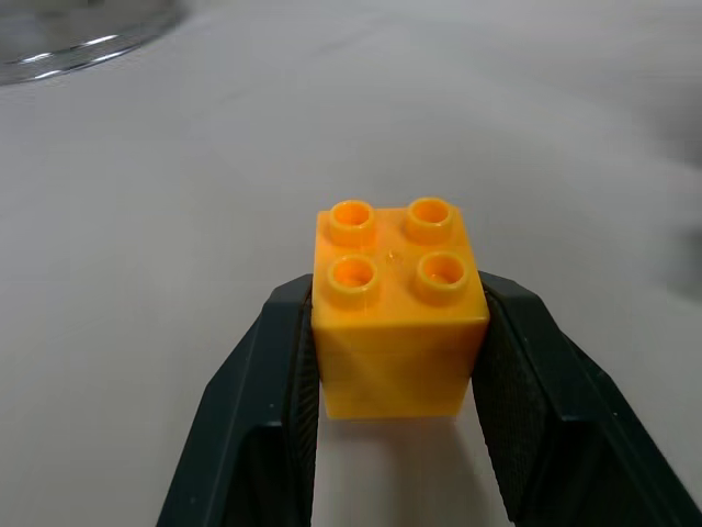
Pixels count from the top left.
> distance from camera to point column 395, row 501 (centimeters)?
9.0 cm
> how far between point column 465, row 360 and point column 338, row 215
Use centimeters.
3.8 cm
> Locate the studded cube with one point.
column 397, row 310
